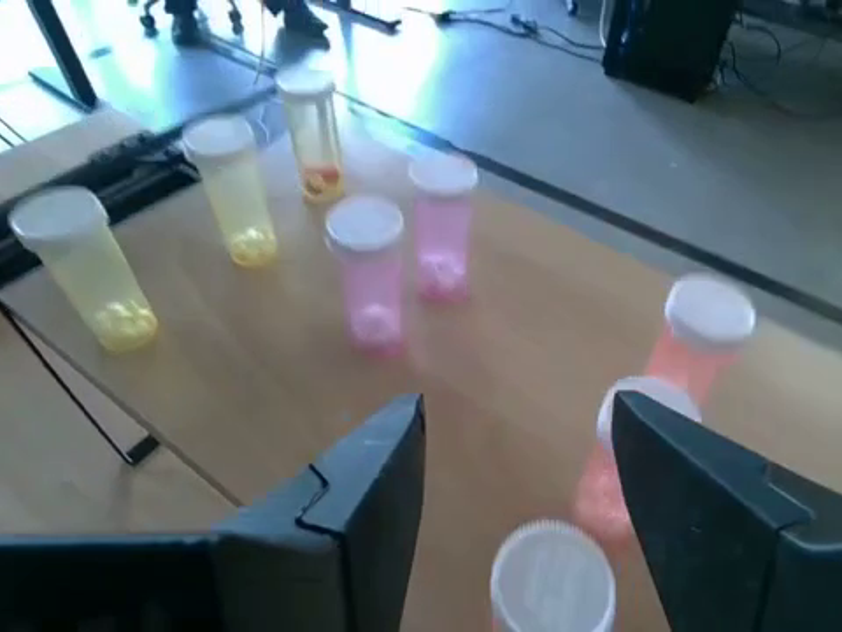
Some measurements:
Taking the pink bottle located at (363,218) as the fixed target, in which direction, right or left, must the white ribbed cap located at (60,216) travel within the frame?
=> Right
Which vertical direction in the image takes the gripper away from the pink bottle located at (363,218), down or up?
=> Down
